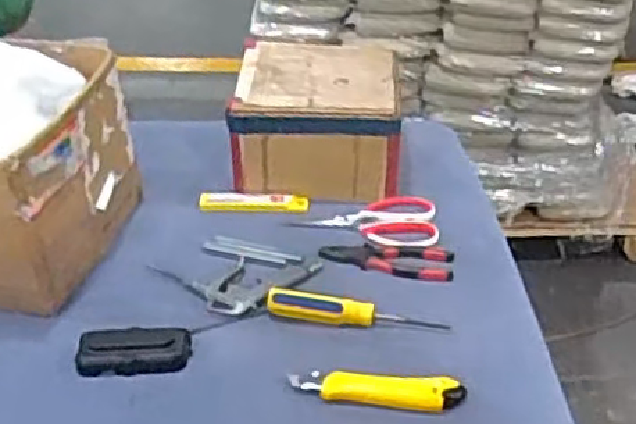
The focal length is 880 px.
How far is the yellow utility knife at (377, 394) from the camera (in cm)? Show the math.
Opposite edges: (291, 387), (466, 395)
True span across the line of sight ≈ 17.2 cm
Span in the image = sqrt((466 - 291)^2 + (395 - 387)^2) = 175 px
Depth = focal length * true span / span in the image = 880 * 17.2 / 175 = 86.5 cm
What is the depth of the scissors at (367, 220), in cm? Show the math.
Opposite edges: (293, 224), (436, 224)
True span across the line of sight ≈ 18.0 cm
Span in the image = 436 - 293 = 143 px
Depth = focal length * true span / span in the image = 880 * 18.0 / 143 = 110.8 cm
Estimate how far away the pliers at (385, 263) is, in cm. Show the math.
Opposite edges: (319, 249), (453, 274)
True span across the line of sight ≈ 16.2 cm
Span in the image = sqrt((453 - 319)^2 + (274 - 249)^2) = 136 px
Depth = focal length * true span / span in the image = 880 * 16.2 / 136 = 104.8 cm
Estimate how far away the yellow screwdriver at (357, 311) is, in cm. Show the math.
Opposite edges: (264, 301), (449, 329)
True span across the line of sight ≈ 20.3 cm
Span in the image = sqrt((449 - 264)^2 + (329 - 301)^2) = 187 px
Depth = focal length * true span / span in the image = 880 * 20.3 / 187 = 95.5 cm
